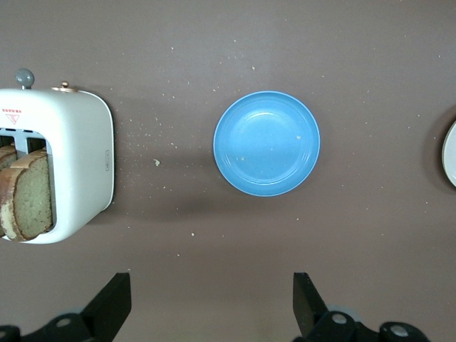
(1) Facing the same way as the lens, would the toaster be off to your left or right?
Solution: Left.
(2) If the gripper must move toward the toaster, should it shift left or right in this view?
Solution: Left.
